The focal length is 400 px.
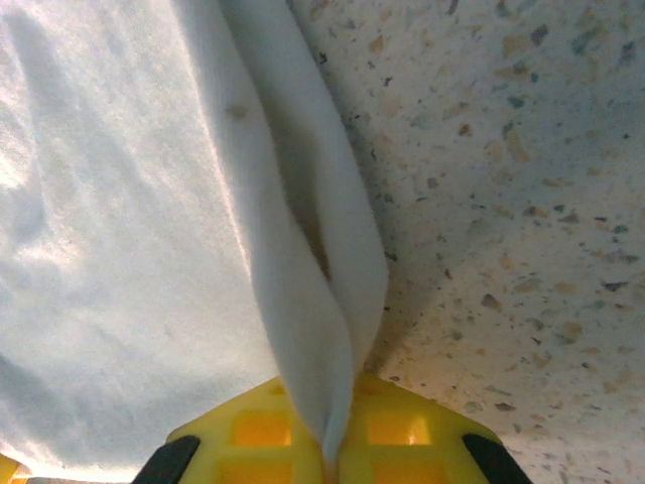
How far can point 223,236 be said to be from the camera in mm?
96

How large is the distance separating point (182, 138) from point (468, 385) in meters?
0.084

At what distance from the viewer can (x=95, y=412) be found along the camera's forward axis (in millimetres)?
155

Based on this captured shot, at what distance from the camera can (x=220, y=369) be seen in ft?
0.366

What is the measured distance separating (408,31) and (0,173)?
0.470ft

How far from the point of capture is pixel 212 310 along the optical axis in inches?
4.17

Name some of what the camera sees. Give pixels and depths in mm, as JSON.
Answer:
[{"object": "white t-shirt", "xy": [121, 232], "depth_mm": 112}]

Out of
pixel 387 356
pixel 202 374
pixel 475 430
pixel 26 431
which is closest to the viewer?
pixel 475 430

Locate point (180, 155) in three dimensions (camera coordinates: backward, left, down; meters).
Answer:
(-0.094, 0.034, -0.022)

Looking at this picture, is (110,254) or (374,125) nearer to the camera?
(374,125)

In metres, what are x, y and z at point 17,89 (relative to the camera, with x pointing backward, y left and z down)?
(-0.116, 0.091, -0.046)

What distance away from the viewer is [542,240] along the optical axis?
2.59 inches

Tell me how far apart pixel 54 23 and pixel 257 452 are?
0.113 metres

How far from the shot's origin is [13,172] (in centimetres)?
13.1

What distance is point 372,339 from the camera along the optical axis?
84 mm

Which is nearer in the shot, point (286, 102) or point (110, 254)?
point (286, 102)

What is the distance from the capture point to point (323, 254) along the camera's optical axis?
0.080 meters

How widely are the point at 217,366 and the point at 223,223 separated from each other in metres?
0.044
